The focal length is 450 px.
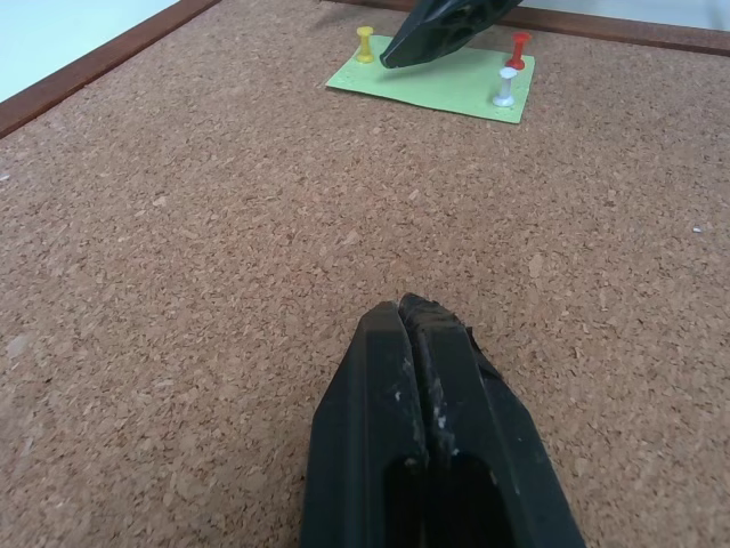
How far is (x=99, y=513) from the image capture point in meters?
0.083

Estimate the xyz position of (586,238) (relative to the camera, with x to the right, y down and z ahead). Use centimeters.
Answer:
(6.0, -1.1, 12.1)

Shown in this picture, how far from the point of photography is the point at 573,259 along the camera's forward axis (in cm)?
11.7

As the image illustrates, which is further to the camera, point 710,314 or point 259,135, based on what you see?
point 259,135

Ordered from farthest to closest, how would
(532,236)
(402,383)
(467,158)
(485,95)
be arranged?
(485,95) → (467,158) → (532,236) → (402,383)

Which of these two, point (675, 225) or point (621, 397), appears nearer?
point (621, 397)

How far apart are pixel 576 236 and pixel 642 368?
0.040 meters

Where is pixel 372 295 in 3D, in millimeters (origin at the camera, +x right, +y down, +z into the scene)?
(2, 4, 112)

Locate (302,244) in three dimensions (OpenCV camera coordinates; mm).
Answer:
(-17, -9, 123)

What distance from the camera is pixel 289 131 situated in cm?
15.7

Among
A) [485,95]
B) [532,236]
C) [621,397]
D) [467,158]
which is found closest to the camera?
[621,397]

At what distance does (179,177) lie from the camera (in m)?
0.143

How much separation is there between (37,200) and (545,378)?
15.6 cm

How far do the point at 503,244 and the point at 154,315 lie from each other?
0.092m

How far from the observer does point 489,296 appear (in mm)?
110

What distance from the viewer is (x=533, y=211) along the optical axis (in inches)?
5.05

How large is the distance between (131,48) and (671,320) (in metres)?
0.234

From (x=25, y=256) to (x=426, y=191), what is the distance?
117 millimetres

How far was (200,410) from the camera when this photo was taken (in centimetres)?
9.5

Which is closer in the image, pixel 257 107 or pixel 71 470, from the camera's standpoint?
pixel 71 470

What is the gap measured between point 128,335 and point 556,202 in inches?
4.76

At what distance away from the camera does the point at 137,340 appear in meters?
0.106

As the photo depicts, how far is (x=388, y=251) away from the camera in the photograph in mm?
120
